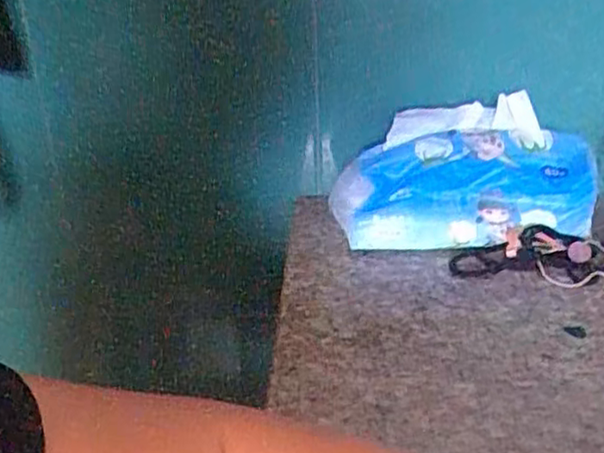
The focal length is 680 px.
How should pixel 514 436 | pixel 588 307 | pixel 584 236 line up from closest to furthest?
pixel 514 436 → pixel 588 307 → pixel 584 236

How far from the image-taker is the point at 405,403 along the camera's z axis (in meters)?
0.39

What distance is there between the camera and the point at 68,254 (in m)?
0.53

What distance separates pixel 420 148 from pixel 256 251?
6.54 inches

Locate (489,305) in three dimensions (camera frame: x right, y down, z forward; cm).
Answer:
(12.9, 5.4, 47.1)

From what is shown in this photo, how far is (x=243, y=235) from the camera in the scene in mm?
401

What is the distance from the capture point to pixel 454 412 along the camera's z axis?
0.38 meters

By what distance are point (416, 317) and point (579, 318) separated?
0.10 m

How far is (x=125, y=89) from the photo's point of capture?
291 millimetres

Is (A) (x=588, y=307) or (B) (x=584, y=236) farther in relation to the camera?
(B) (x=584, y=236)

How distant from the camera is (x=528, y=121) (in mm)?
527

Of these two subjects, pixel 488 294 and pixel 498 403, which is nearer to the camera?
pixel 498 403

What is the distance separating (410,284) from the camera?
0.49 m

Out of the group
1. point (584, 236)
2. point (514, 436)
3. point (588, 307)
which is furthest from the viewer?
point (584, 236)

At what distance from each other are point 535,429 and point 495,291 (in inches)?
5.21

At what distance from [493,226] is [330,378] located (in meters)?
0.19

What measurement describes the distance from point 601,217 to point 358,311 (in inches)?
8.26

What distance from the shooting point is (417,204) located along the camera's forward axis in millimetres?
527

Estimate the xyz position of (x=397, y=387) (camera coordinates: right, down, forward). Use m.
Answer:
(0.056, 0.095, 0.401)

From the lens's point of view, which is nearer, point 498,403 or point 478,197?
point 498,403

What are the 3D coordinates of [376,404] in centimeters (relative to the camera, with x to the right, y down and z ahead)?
(4.3, 10.2, 39.1)

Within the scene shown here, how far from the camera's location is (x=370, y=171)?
52.2 cm

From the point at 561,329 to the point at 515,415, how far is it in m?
0.09
